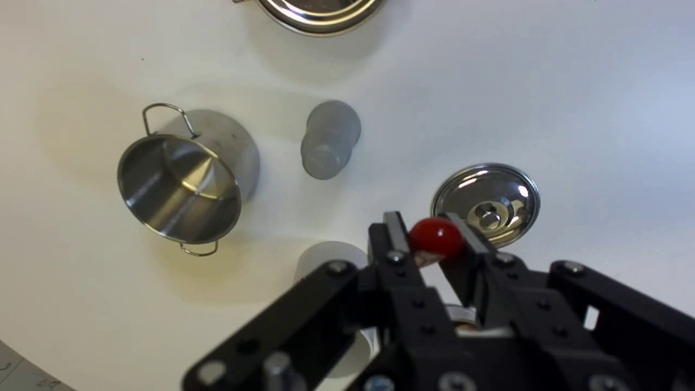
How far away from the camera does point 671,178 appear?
347 millimetres

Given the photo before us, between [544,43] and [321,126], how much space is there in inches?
7.00

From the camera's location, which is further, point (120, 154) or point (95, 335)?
point (95, 335)

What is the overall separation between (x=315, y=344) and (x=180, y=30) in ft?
0.97

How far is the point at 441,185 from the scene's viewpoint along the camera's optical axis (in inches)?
14.14

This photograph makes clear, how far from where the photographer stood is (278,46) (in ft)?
1.02

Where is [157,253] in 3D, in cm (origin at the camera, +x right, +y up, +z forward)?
(-20.5, -6.0, 42.7)

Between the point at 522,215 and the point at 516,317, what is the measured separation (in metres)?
0.29

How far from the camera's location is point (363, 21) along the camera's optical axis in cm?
28.0

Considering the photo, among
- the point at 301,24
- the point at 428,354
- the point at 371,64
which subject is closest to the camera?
the point at 428,354

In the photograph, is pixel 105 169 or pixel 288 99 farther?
pixel 105 169

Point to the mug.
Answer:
(331,256)

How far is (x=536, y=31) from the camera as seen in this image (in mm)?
293

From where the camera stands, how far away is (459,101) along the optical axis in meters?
0.32

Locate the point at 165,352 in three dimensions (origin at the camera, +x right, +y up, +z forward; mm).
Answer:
(-233, -198, 507)

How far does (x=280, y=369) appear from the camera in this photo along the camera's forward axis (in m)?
0.09

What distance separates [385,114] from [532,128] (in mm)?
121

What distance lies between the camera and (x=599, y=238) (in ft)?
1.25
